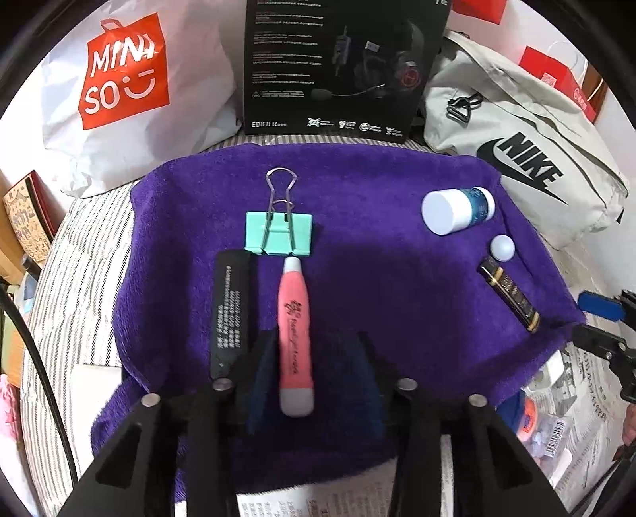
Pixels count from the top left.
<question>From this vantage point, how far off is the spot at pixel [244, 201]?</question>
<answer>Approximately 17.3 centimeters</answer>
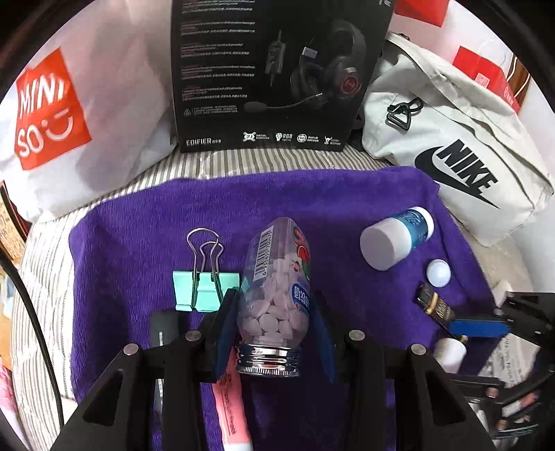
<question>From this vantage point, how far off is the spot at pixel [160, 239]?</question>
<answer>Approximately 14.0 centimeters</answer>
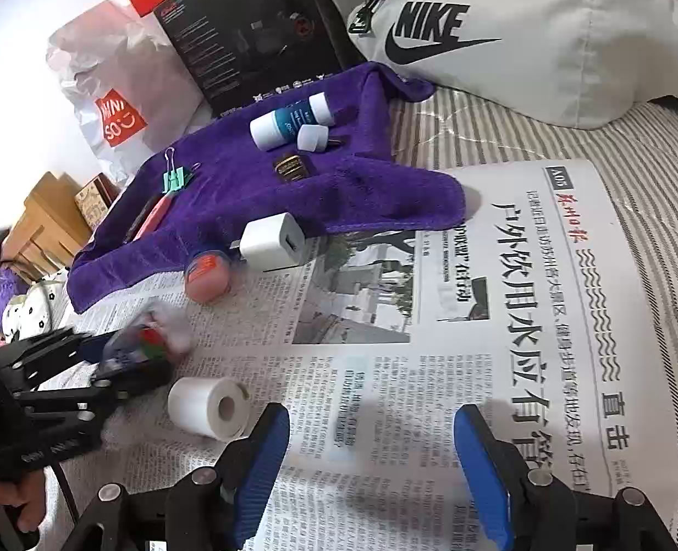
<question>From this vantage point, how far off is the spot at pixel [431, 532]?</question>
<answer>Approximately 9.1 centimeters</answer>
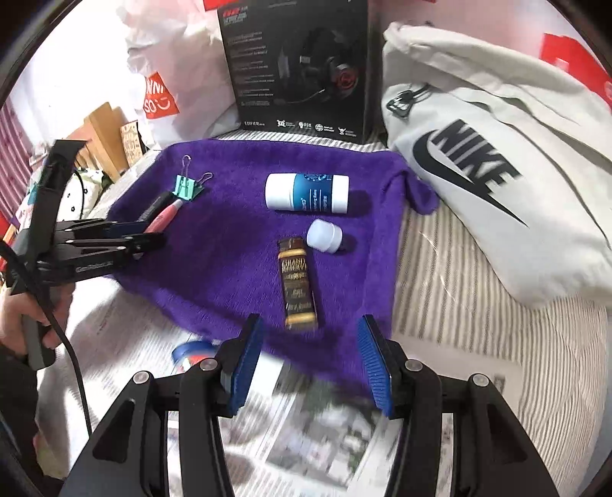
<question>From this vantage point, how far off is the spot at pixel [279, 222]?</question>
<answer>Approximately 22.1 centimeters</answer>
